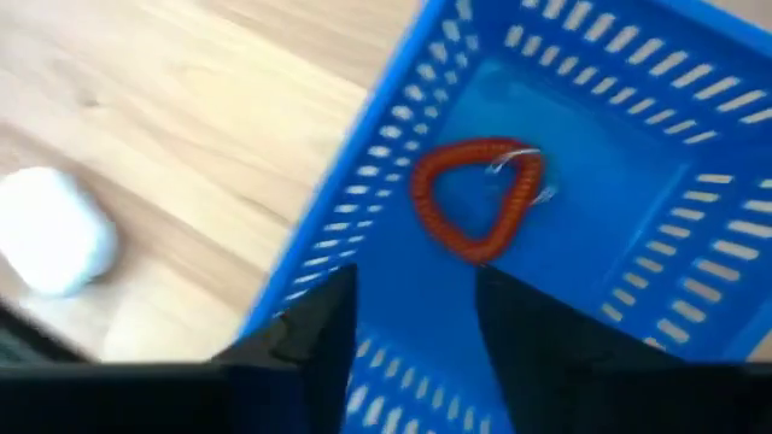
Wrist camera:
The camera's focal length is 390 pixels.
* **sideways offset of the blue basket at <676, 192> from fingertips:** 4 in to the right.
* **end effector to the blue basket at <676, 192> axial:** 2 in.
